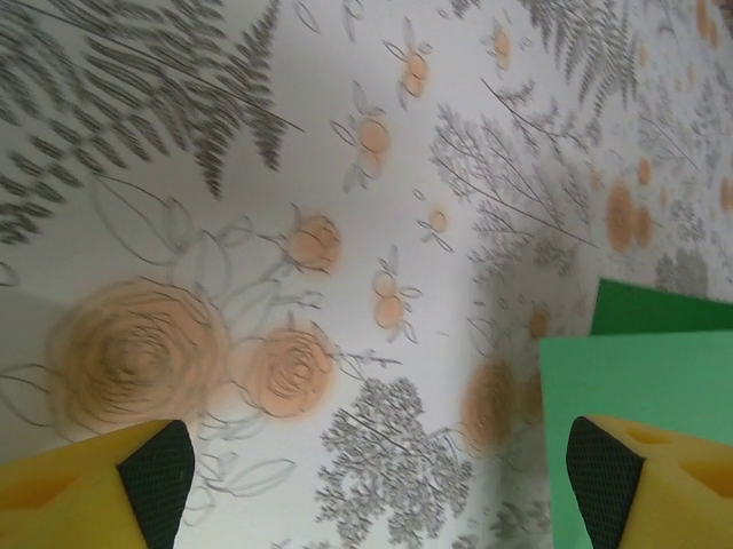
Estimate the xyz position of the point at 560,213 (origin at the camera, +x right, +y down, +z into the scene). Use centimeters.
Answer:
(10.2, -3.3, 23.9)

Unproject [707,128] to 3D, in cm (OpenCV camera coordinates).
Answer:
(32.2, -14.0, 42.2)

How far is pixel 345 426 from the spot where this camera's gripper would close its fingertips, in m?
0.057

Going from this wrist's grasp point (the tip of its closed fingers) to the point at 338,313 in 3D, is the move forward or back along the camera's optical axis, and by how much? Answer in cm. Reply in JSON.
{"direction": "forward", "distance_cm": 5.1}

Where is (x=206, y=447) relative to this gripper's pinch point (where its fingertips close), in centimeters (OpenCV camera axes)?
(-4.5, 1.1, 2.4)

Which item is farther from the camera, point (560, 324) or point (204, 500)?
point (560, 324)

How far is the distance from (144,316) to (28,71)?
2.25 inches

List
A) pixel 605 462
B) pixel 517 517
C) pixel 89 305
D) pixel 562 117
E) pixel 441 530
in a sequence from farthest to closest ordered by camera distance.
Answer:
pixel 562 117
pixel 517 517
pixel 441 530
pixel 89 305
pixel 605 462

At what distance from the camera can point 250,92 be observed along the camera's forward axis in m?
0.124

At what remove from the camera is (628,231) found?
30.1 centimetres

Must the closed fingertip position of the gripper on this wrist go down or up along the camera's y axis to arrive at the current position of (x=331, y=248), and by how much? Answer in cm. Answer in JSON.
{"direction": "up", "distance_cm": 4.3}

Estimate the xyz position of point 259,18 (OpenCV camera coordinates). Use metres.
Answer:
(-0.031, -0.073, 0.125)

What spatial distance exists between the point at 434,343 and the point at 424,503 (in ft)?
0.206

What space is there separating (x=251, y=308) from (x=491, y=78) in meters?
0.149

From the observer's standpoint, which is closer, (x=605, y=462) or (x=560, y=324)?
(x=605, y=462)

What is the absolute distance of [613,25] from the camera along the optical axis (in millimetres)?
279

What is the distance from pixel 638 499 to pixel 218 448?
0.321 ft

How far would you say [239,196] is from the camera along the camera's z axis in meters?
0.123

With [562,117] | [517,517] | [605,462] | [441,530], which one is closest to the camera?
[605,462]

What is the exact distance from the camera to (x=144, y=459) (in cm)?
7.7

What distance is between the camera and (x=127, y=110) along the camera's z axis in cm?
10.4

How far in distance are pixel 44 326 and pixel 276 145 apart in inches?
2.89

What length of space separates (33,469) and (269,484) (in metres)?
0.071

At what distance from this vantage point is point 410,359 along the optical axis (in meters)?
0.167

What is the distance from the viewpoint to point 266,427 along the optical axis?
0.423ft

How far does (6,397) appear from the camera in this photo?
0.091 metres
